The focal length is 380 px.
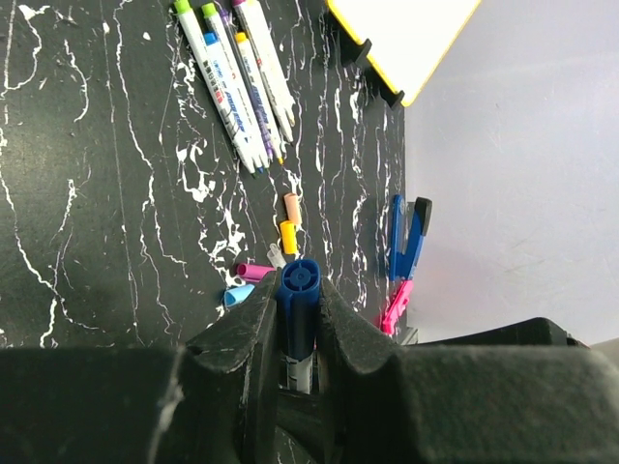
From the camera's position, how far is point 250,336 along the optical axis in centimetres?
8.4

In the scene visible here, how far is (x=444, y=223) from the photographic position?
73.4cm

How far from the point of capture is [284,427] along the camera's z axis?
6.41 inches

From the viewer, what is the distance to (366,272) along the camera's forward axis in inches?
22.09

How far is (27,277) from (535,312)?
753 mm

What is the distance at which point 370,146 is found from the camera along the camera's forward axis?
55.9cm

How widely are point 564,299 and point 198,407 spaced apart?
2.537 feet

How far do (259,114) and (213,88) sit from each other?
0.053 m

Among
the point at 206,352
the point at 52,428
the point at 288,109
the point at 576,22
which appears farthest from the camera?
the point at 576,22

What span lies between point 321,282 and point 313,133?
309 mm

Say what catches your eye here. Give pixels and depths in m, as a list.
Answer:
- pink flat clip [395, 304]: 0.662 m

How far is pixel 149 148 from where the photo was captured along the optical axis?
0.235 meters

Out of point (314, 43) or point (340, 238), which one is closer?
point (314, 43)

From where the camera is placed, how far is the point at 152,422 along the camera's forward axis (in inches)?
1.24

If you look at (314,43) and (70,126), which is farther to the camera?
(314,43)

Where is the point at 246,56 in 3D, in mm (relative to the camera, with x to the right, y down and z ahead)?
(-44, -140, 296)

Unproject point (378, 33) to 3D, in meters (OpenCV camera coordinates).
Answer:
(0.091, -0.241, 0.451)

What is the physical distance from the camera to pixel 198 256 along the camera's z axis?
27.4 centimetres
